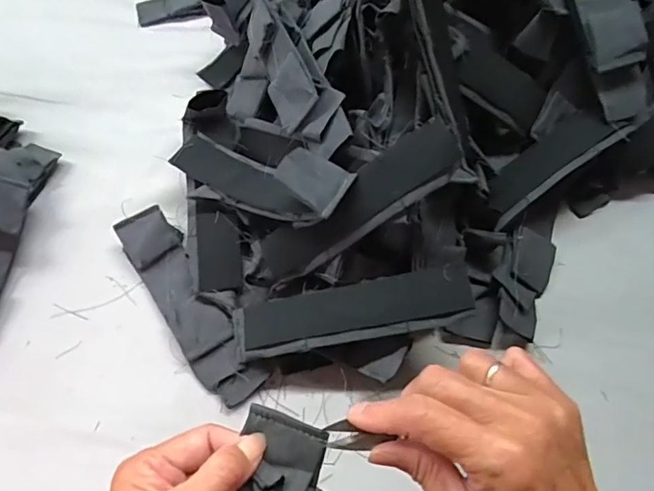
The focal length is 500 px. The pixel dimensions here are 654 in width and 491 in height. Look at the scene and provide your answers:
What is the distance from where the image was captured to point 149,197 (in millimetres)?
509

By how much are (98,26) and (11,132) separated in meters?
0.187

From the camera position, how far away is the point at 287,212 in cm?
40.6

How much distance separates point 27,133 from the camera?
1.752 ft

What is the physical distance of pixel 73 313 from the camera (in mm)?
451

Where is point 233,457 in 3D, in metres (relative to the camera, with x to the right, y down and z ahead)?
(-0.046, 0.103, 0.246)

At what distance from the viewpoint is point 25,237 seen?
0.488 m

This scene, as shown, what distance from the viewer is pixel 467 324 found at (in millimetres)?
434

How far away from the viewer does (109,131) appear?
551 mm

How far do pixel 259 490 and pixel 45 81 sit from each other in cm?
52.6

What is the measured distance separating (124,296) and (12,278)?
104 mm

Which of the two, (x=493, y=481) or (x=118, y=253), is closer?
(x=493, y=481)

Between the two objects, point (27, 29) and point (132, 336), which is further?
point (27, 29)

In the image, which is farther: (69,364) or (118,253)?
(118,253)

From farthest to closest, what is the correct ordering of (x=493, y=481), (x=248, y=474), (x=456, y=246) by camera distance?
(x=456, y=246), (x=248, y=474), (x=493, y=481)

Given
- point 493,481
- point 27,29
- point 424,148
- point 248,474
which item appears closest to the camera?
point 493,481

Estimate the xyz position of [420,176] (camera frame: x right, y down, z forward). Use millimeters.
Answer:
(67, -50, 361)

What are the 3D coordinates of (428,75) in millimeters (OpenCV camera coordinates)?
(78, -131, 387)

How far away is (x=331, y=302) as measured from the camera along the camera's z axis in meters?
0.411

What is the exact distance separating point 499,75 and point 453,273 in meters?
0.193

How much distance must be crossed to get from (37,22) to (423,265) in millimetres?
560

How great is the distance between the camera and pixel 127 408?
0.412m
